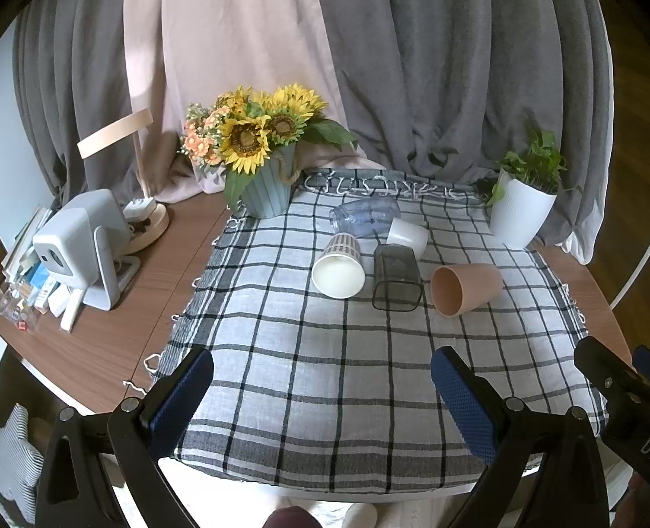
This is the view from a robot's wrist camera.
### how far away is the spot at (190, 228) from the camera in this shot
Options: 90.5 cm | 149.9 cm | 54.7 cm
54.7 cm

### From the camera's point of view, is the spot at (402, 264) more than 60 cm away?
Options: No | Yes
No

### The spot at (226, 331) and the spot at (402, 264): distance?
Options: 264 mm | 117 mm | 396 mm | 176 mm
264 mm

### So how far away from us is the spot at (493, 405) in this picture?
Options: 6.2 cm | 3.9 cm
6.2 cm

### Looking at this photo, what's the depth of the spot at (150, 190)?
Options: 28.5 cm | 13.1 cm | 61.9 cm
61.9 cm

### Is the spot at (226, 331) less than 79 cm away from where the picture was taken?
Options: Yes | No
Yes

